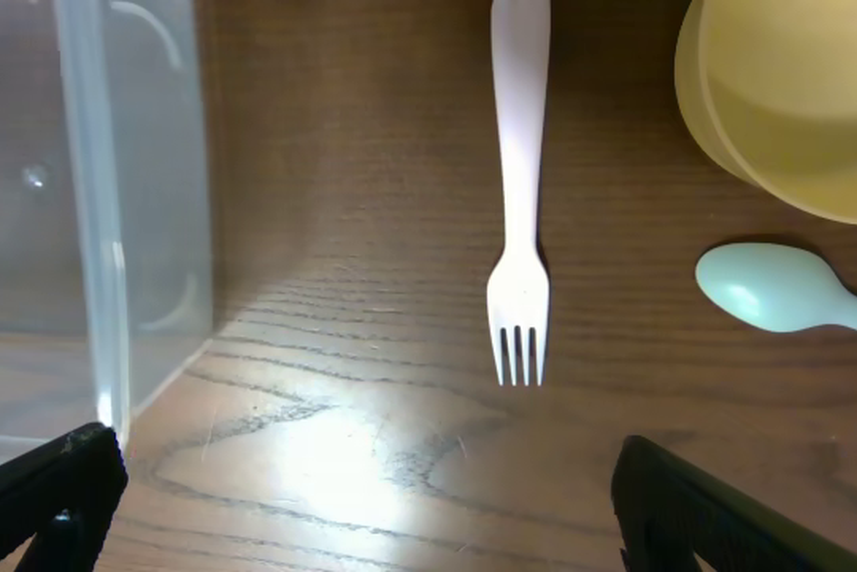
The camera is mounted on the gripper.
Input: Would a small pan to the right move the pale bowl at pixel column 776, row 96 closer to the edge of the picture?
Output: No
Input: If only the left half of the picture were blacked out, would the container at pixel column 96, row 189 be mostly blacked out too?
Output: Yes
